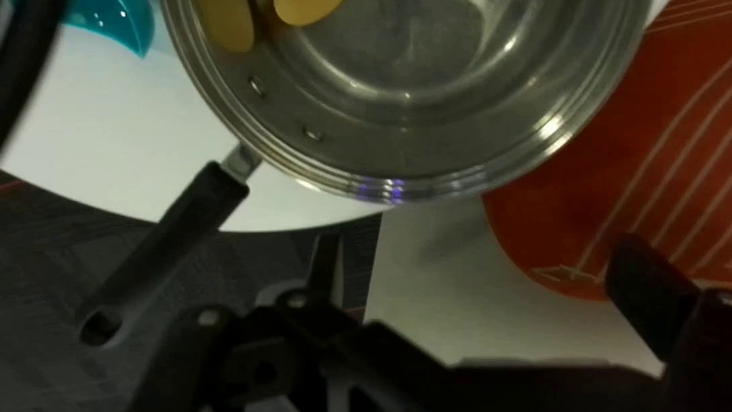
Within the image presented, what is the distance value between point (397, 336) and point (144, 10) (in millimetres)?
249

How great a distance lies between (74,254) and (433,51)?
1.431 metres

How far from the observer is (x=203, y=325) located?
0.344 ft

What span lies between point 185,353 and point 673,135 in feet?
0.953

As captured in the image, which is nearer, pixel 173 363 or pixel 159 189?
pixel 173 363

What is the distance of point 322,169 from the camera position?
22.7 centimetres

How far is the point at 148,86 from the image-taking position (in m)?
0.314

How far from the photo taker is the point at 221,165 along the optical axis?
0.760 ft

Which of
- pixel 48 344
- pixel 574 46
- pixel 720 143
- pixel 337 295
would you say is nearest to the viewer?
pixel 337 295

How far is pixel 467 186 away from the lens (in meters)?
0.218

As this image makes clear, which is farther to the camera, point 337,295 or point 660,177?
point 660,177

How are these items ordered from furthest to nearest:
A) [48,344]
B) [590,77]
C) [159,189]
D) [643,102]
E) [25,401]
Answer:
[25,401], [48,344], [159,189], [643,102], [590,77]

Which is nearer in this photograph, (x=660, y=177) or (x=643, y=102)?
(x=660, y=177)

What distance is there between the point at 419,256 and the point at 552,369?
0.393 m

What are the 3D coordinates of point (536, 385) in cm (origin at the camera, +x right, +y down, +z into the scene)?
(3.1, 3.3, 9.0)

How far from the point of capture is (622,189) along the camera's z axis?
0.285 meters

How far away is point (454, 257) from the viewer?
0.452m

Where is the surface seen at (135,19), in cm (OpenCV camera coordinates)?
(-12.2, -9.9, 26.3)

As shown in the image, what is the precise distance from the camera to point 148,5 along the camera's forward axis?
0.269m

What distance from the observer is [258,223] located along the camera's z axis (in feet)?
1.188

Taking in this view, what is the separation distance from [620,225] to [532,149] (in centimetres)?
11.0

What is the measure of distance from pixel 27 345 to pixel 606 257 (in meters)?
1.881

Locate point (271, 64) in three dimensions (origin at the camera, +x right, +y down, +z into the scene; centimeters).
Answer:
(-5.0, -7.5, 26.2)
